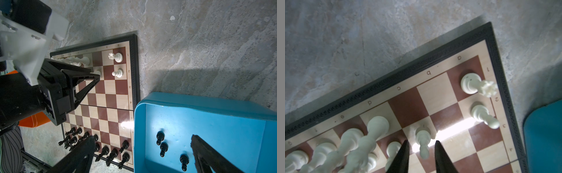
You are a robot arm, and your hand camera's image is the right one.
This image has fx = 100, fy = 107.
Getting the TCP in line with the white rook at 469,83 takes 4 cm right and 5 cm up.
